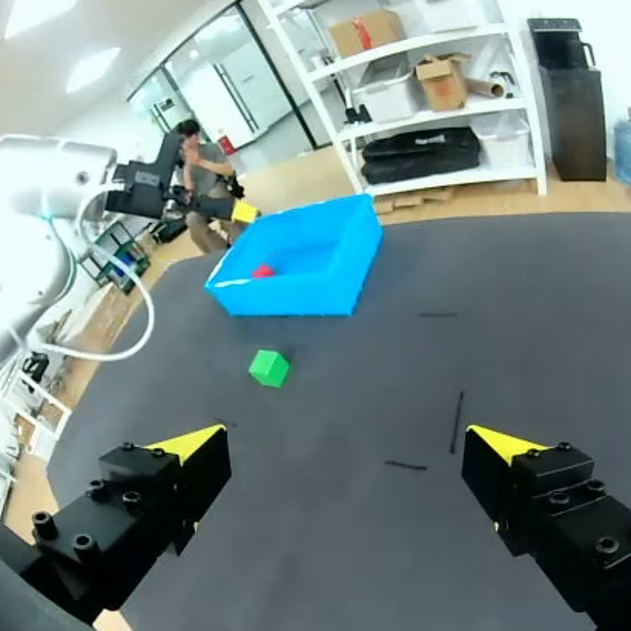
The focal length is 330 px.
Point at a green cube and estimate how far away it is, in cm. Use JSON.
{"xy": [269, 367], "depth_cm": 34.8}
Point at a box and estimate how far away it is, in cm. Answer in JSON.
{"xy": [290, 297], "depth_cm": 39.5}
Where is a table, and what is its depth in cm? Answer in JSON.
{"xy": [545, 346], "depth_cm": 26.7}
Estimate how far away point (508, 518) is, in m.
0.070
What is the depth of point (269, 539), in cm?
24.2
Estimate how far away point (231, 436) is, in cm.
33.9
